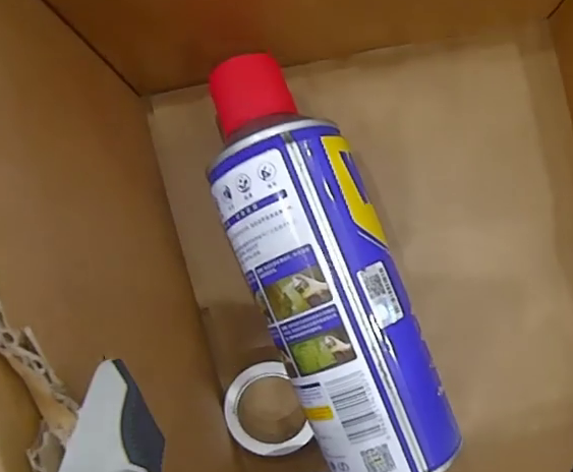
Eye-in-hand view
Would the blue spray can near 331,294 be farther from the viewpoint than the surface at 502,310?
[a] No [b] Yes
[a]
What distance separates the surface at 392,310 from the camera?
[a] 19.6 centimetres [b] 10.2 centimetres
[a]
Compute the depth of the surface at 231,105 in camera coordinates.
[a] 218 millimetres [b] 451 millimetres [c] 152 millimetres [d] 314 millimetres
[a]
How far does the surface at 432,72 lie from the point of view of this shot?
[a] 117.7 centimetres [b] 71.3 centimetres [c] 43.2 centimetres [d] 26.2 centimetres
[d]
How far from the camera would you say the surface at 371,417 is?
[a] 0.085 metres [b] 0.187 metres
[b]
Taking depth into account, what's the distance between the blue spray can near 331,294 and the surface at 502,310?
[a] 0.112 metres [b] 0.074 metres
[a]
